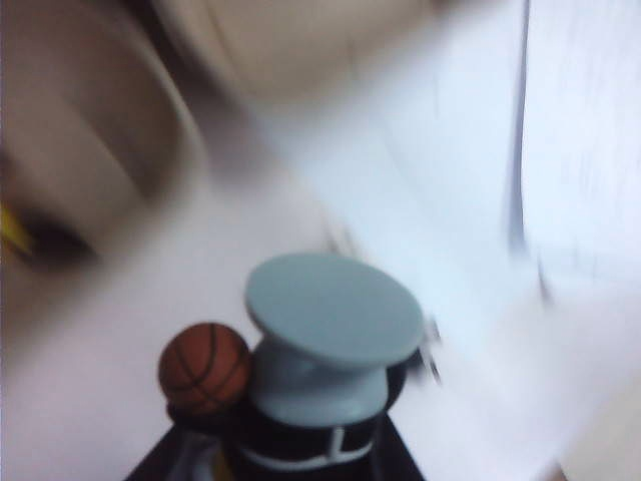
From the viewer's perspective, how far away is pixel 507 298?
0.27 meters

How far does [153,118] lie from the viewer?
0.21 m

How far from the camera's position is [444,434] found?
0.25 meters

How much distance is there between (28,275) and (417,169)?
0.636 ft

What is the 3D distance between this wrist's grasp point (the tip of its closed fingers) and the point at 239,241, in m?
0.14

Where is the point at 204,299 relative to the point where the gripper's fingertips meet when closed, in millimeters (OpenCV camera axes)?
(-50, -11, 121)

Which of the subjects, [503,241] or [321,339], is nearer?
[321,339]

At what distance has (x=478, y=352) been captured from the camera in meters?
0.26

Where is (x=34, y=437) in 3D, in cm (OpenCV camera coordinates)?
(-12.4, 8.3, 19.2)

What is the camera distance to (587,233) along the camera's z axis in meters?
0.29

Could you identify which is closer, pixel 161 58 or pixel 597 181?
pixel 161 58

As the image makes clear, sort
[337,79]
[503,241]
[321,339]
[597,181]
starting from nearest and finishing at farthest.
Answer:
[321,339] → [337,79] → [503,241] → [597,181]

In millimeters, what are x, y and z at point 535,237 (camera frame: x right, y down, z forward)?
(125, -2, 276)

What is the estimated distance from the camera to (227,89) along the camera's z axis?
0.724ft

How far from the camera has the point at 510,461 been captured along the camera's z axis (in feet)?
0.86

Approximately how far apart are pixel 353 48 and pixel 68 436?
0.750 ft

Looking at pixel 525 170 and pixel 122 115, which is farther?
pixel 525 170

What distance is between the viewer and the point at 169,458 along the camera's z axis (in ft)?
0.26

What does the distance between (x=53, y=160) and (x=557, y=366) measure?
0.955 feet

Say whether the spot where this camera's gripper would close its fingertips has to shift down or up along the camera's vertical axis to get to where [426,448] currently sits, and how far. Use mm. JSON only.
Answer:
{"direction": "down", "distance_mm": 74}

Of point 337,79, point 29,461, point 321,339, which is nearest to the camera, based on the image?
point 321,339

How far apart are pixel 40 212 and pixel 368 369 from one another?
0.18 m

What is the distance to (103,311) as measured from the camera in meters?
0.20

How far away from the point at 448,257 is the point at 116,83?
0.618 ft

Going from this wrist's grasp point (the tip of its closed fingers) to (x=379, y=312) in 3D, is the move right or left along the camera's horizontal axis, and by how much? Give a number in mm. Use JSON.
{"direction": "right", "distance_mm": 19}

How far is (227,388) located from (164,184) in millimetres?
155

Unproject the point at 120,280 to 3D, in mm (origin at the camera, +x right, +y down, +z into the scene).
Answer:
(-93, 17, 205)
